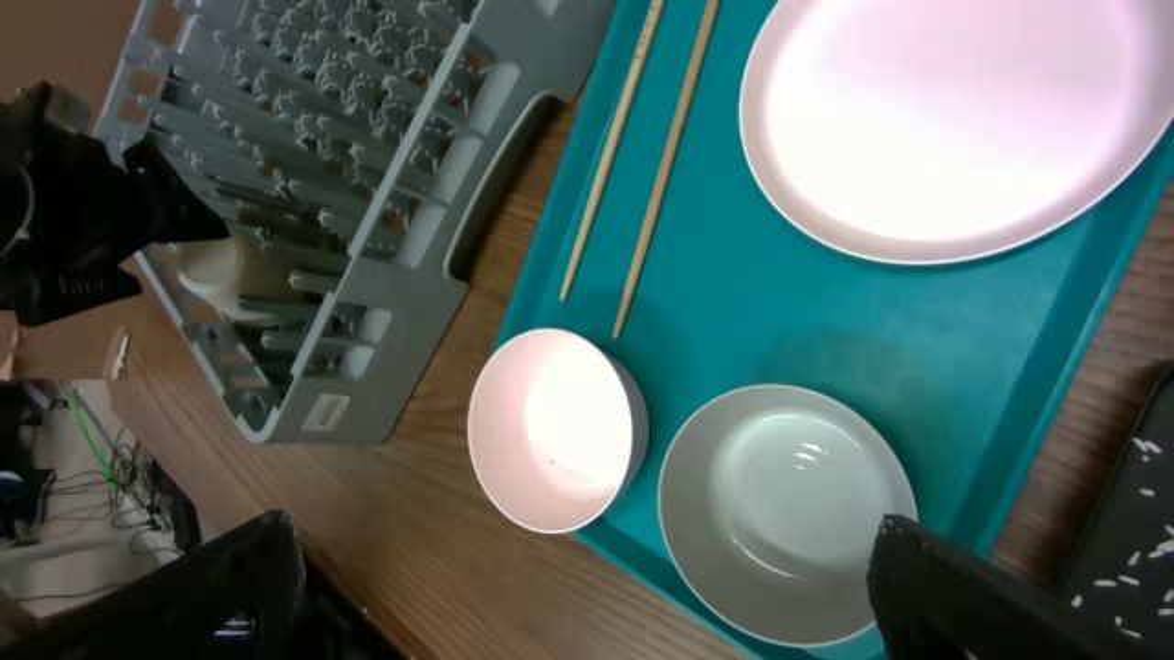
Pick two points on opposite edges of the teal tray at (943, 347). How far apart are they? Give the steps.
Physical size: about 30.4 cm
Edges: (532, 243), (1047, 425)
Size in the image = sqrt((1047 - 532)^2 + (425 - 243)^2) = 546 px
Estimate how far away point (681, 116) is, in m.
0.38
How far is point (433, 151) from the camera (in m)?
0.38
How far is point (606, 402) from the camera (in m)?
0.38
